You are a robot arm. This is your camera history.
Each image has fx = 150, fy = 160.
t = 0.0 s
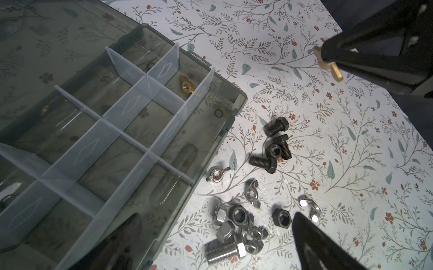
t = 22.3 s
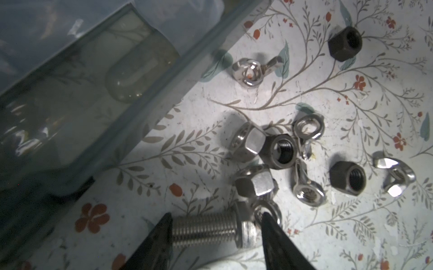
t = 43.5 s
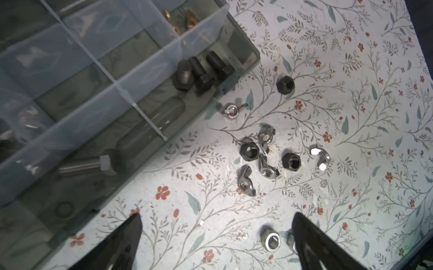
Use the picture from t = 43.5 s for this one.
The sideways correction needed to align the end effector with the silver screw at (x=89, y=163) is 12.7cm left.
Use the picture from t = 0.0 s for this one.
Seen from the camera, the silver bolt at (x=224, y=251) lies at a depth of 19.1cm.
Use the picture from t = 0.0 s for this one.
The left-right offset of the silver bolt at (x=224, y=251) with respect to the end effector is 1.1cm right.
